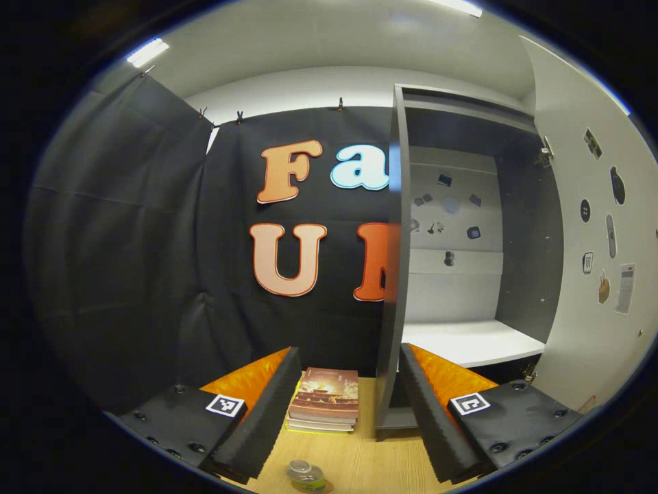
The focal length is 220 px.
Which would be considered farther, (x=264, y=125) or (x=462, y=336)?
(x=264, y=125)

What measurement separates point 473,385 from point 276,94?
5.409ft

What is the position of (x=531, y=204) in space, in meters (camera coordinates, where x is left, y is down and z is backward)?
(-0.518, -0.129, -0.373)

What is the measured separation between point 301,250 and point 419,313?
474mm

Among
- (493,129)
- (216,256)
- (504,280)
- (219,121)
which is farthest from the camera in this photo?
(219,121)

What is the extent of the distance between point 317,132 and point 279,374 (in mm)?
1026

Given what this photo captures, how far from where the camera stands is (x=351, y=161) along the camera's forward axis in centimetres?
81.7

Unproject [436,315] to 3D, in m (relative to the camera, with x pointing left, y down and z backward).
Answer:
(-0.310, 0.229, -0.552)

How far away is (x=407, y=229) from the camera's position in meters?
0.311

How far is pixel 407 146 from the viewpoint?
0.320 metres

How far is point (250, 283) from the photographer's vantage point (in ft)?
2.848

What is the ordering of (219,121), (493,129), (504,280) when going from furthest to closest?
(219,121) → (504,280) → (493,129)

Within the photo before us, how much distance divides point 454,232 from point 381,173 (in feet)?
1.287

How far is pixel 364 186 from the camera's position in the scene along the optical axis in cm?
79.2

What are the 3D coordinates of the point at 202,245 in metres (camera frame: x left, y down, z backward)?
(0.555, -0.009, -0.846)

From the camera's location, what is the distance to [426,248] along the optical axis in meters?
0.580

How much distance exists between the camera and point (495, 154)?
50.4cm

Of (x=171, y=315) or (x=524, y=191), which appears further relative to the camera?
(x=171, y=315)

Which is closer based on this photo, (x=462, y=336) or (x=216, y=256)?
(x=462, y=336)

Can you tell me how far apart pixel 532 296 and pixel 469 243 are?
267mm

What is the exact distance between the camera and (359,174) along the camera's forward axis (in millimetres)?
805

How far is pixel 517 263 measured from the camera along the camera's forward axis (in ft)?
1.441

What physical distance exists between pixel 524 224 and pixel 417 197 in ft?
1.104
